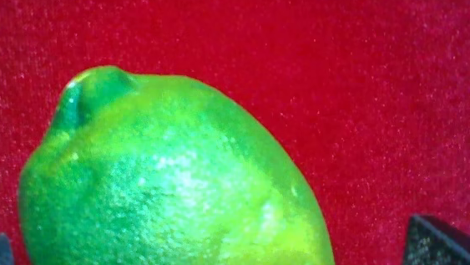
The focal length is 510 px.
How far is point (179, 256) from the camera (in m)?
0.09
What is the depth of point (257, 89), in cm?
15.1
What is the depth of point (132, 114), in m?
0.10
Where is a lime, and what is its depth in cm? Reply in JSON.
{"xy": [174, 203], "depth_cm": 9.1}
